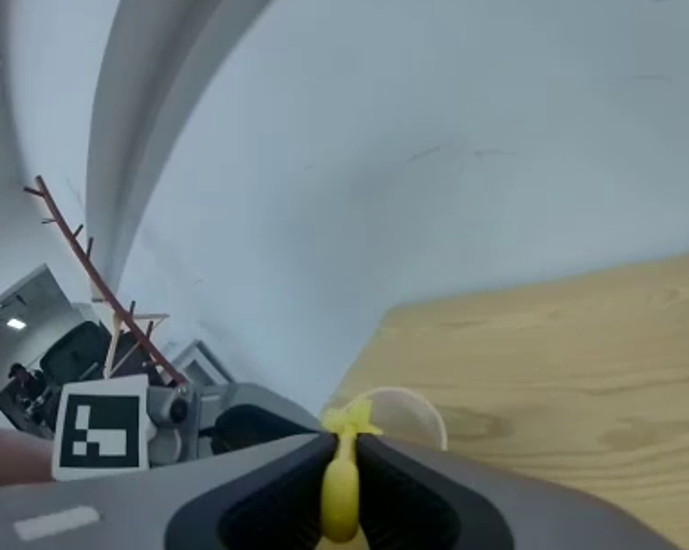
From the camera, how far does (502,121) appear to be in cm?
30.4

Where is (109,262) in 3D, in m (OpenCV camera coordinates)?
(-1.629, -0.122, 1.556)

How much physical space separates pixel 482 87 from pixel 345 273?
15.97 inches

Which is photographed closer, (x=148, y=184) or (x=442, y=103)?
(x=442, y=103)

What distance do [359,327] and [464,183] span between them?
1.302ft

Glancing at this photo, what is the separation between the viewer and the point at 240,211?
2.071 feet

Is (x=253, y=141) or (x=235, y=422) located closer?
(x=235, y=422)

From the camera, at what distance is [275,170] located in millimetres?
519

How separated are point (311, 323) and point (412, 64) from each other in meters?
0.615

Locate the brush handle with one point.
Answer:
[339,489]

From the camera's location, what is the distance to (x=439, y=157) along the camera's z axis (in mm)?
370

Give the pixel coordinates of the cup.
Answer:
(403, 417)

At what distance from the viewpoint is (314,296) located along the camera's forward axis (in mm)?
663

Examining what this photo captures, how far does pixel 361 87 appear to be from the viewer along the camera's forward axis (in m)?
0.366

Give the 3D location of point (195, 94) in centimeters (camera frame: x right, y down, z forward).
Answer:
(-32.2, -40.1, 50.4)

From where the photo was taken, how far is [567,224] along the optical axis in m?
0.319

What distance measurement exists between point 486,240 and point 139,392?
456mm

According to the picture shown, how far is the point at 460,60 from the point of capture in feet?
0.943
